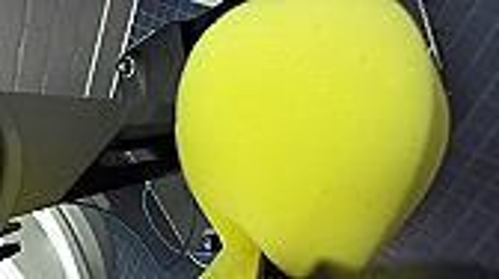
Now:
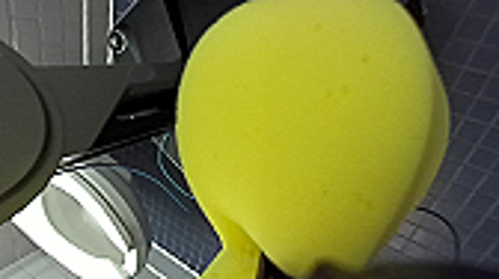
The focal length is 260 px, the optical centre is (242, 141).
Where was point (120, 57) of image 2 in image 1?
[125, 84]
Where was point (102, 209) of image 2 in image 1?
[68, 244]
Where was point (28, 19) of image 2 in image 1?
[40, 31]
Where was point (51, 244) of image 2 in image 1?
[0, 275]
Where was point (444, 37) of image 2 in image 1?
[458, 115]
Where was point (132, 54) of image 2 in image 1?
[137, 83]
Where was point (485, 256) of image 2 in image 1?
out of view
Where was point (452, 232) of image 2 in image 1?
out of view
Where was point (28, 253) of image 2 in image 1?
out of view
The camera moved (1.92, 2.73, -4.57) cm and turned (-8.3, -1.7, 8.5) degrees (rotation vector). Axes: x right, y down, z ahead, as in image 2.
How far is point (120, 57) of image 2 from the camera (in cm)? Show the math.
In image 1: (125, 84)
Lens distortion: small
With the camera's turn undone = (125, 84) rotated by (8.3, 1.7, -8.5) degrees = (120, 62)
Parallax in y = 62 - 57 = 5 px, too small to triangulate
Estimated depth ≈ 67.2 cm
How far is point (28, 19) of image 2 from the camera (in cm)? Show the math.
In image 1: (40, 31)
Lens distortion: small
With the camera's turn undone = (40, 31) rotated by (8.3, 1.7, -8.5) degrees = (22, 20)
Parallax in x = 22 - 28 = -6 px, too small to triangulate
Estimated depth ≈ 93.3 cm
